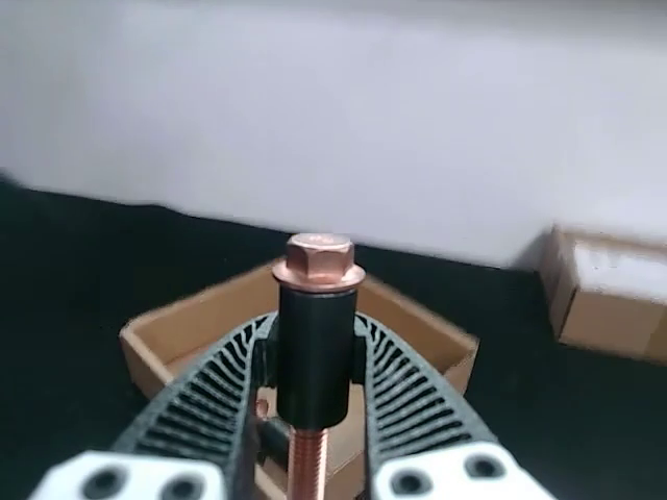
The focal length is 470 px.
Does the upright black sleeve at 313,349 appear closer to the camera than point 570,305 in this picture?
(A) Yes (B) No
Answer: (A)
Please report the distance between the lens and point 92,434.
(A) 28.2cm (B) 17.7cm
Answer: (A)
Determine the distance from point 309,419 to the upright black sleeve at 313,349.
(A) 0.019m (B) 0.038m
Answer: (A)
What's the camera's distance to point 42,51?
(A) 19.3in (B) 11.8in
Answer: (A)
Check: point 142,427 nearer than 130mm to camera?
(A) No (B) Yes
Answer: (B)
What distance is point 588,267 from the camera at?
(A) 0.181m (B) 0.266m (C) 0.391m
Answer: (C)
